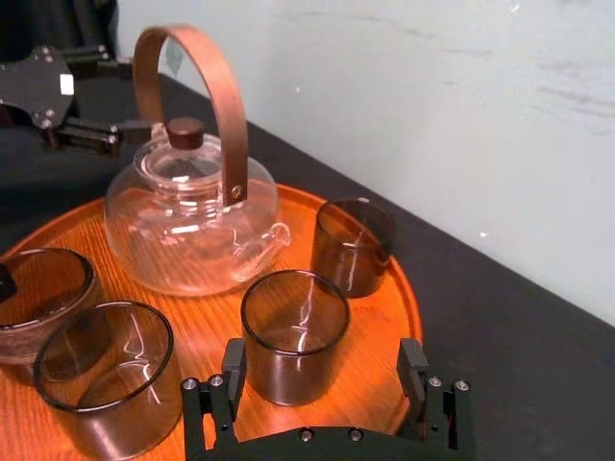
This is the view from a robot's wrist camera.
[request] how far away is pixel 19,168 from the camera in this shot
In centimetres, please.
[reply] That's 45.0 centimetres.
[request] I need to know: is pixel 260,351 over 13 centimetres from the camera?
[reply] yes
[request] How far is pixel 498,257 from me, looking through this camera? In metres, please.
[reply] 0.406 metres from the camera.
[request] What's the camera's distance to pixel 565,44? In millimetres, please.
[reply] I'd estimate 296 millimetres.
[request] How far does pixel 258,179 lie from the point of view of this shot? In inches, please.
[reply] It's roughly 12.4 inches from the lens.
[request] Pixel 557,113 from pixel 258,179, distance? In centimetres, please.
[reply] Roughly 25.9 centimetres in a straight line.
